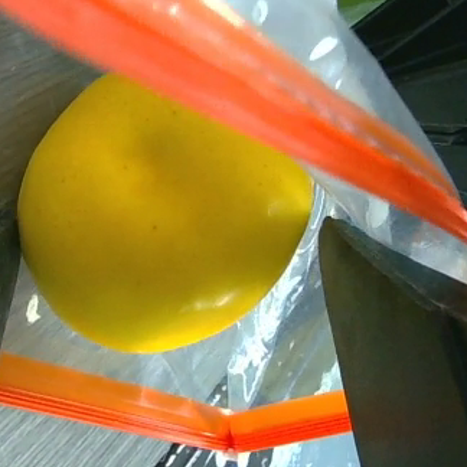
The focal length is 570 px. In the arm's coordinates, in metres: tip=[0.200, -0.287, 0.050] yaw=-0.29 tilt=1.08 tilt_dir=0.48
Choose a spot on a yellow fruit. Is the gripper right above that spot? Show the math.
Yellow fruit: at (162, 219)
Going straight down, the gripper lands at: (167, 225)
Offset right in the picture ≈ -0.018 m
Offset up in the picture ≈ 0.008 m
Picture right, in the arm's axes = (cos(yaw), sin(yaw)) = (cos(-0.29), sin(-0.29)) = (0.958, -0.286)
Picture up, in the arm's axes = (-sin(yaw), cos(yaw)) = (0.286, 0.958)
Move = offset right × picture right + offset up × picture up = -0.018 × (0.958, -0.286) + 0.008 × (0.286, 0.958) = (-0.015, 0.013) m
Goal = tip + move = (0.200, -0.287) + (-0.015, 0.013) = (0.185, -0.274) m
Distance to move = √((-0.015)² + 0.013²) = 0.01985 m
Lined up (within 0.02 m)? 0.01985 < 0.02, so yes
